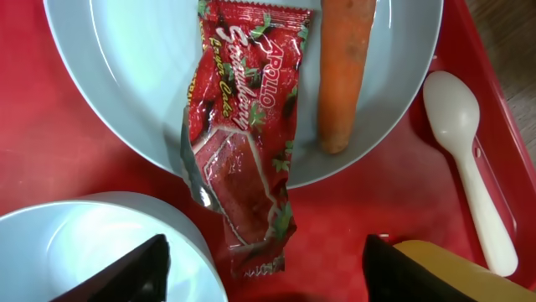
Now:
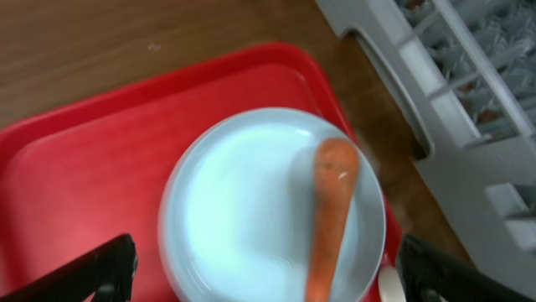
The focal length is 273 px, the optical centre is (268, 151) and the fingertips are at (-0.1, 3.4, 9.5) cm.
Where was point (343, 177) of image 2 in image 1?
out of view
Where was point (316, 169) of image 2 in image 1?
out of view
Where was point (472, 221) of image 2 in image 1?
out of view
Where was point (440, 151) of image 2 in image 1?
out of view
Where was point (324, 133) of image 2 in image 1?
out of view
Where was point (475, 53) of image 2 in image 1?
out of view
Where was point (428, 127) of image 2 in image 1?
out of view
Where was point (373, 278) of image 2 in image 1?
[417, 87]
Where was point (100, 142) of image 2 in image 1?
out of view
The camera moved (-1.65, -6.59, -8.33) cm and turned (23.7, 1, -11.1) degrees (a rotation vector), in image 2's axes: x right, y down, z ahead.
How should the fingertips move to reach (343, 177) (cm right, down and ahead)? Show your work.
Same point in image 1: out of view, so can't triangulate
Depth by eye: about 21.9 cm
Right of the camera = (x - centre x) * depth / focal length = (343 - 268) * 21.9 / 273 = 6.0 cm
Down from the camera = (y - centre y) * depth / focal length = (177 - 151) * 21.9 / 273 = 2.1 cm
Offset = (right, down, depth) - fingertips = (6.0, 2.1, 21.9) - (-0.1, 3.4, 9.5) = (6.1, -1.3, 12.4) cm
Between the fingers? no
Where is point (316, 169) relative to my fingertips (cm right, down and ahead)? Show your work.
Same point in image 1: out of view, so can't triangulate
Depth by eye: about 23.0 cm
Right of the camera = (x - centre x) * depth / focal length = (316 - 268) * 23.0 / 273 = 4.0 cm
Down from the camera = (y - centre y) * depth / focal length = (169 - 151) * 23.0 / 273 = 1.5 cm
Offset = (right, down, depth) - fingertips = (4.0, 1.5, 23.0) - (-0.1, 3.4, 9.5) = (4.1, -1.9, 13.5) cm
Between the fingers? no
